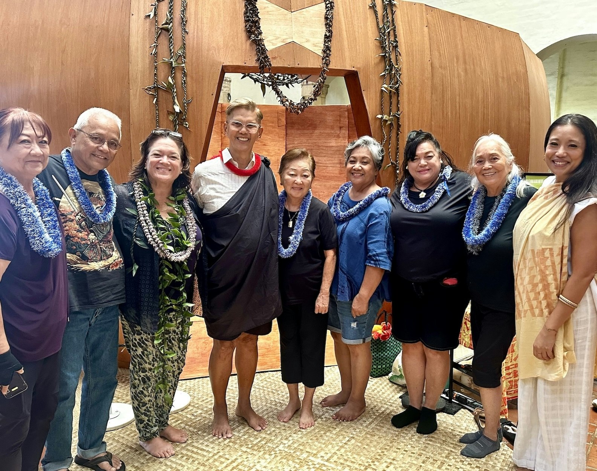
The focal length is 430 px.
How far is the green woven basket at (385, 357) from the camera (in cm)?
293.8
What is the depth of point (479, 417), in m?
2.285
